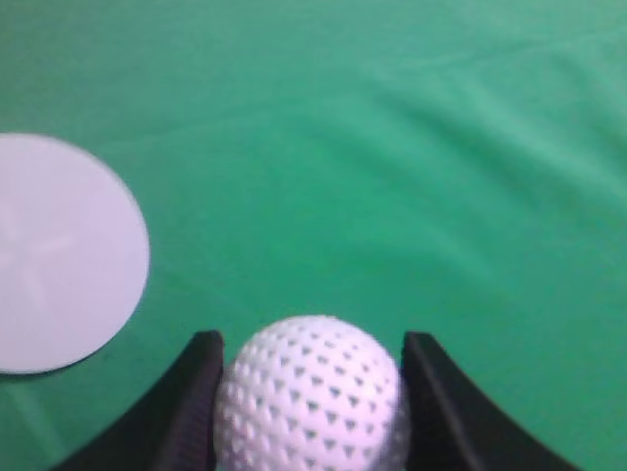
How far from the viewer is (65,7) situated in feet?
0.90

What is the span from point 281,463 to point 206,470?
1.5 centimetres

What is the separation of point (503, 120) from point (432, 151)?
0.123 ft

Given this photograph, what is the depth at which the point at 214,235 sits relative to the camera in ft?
0.92

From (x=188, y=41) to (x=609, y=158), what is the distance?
0.21m

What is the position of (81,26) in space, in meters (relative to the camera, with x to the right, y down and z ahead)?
(-0.115, -0.103, 0.276)

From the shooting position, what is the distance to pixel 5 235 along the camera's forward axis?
272 mm

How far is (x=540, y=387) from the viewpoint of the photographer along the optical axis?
28.0 cm

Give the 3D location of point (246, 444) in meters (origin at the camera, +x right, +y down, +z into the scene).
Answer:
(-0.011, 0.036, 0.096)

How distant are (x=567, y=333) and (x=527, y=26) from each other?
151mm

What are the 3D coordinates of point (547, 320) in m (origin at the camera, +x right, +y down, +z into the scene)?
(0.115, 0.042, 0.279)

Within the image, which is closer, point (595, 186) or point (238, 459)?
point (238, 459)

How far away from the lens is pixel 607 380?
0.28 meters

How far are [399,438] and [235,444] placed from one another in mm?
29

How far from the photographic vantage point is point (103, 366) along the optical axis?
0.925 feet

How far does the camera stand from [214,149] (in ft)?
0.91

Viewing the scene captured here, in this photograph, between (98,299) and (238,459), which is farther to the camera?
(98,299)

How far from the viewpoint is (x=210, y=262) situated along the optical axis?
0.917ft

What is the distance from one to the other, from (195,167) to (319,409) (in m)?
0.20

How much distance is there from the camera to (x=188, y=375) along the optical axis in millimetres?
96

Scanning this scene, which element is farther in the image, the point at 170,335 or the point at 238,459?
the point at 170,335
